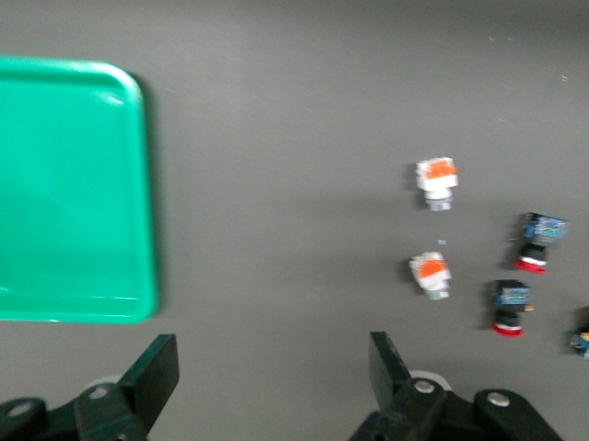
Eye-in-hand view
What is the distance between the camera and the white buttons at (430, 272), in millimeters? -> Roughly 469 millimeters.
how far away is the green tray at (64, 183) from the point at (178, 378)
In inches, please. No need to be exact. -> They're about 16 inches apart.
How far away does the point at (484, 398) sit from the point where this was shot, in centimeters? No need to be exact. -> 10 centimeters, roughly.
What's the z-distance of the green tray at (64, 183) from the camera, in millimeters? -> Depth: 458 millimeters.
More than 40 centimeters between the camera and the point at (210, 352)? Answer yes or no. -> yes
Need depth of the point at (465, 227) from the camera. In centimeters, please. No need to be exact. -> That's 48 centimeters.
